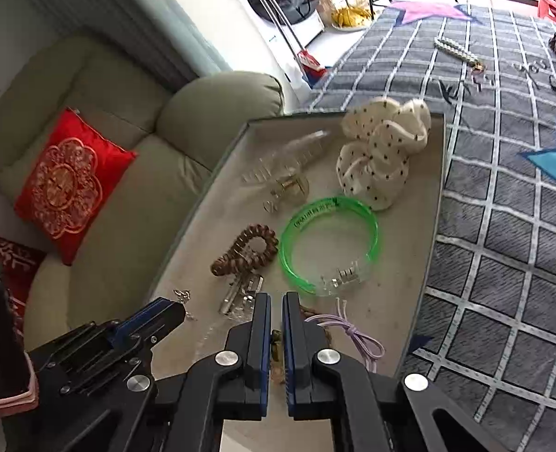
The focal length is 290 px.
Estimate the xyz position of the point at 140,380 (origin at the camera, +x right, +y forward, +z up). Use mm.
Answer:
(-37, 62, -41)

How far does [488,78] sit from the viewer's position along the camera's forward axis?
22.4 cm

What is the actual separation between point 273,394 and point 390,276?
0.113m

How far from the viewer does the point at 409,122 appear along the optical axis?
173mm

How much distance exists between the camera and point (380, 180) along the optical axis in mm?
193

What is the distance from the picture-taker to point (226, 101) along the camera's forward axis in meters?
0.542

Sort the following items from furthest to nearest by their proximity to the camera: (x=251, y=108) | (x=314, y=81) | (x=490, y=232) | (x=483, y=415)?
(x=314, y=81)
(x=251, y=108)
(x=490, y=232)
(x=483, y=415)

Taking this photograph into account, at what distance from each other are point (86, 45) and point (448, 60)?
1153mm

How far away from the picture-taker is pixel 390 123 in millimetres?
179

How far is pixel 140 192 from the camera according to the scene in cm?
58.7

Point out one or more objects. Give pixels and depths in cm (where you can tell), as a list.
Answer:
- small yellowish charm [275,343]
- grey checked tablecloth [513,239]: 14.9 cm
- lilac cord [351,331]

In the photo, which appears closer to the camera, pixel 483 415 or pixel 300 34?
pixel 483 415

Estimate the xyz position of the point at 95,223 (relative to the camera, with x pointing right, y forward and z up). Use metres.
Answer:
(-0.506, 0.677, 0.010)

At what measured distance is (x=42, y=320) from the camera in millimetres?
557

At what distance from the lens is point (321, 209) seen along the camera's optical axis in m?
0.227

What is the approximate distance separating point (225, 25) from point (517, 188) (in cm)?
105.3

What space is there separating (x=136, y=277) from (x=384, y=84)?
55.2cm

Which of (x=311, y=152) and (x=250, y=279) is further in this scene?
(x=311, y=152)
